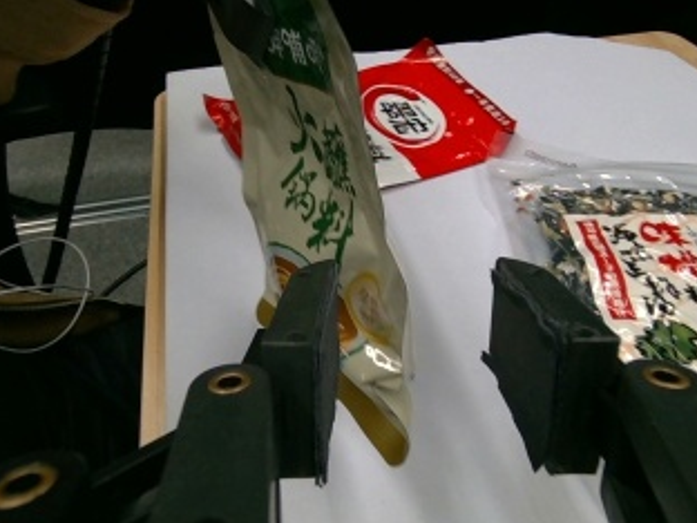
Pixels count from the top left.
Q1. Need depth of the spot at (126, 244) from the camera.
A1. ~126.2 centimeters

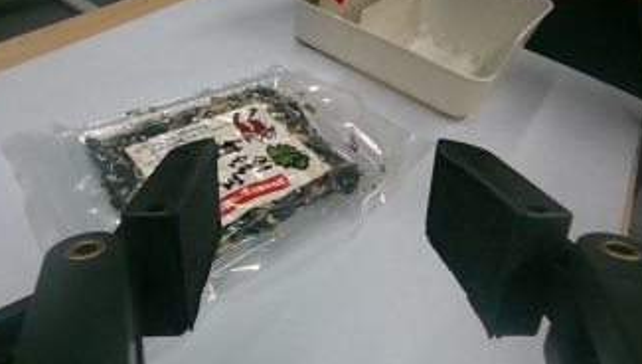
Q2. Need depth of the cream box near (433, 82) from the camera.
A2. ~41.3 centimeters

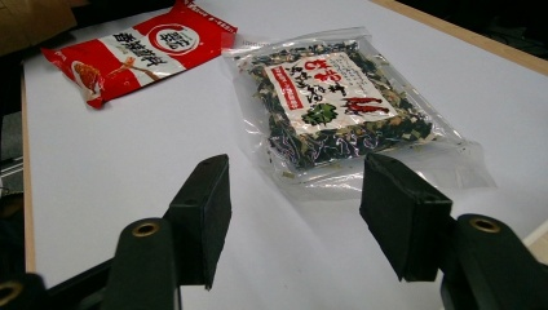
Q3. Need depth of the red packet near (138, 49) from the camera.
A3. ~36.8 centimeters

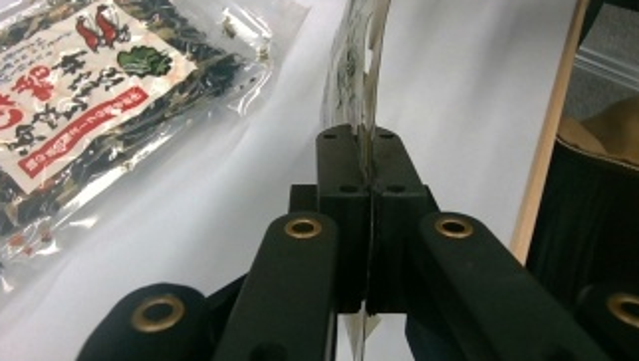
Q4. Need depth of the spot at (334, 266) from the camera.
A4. ~7.0 centimeters

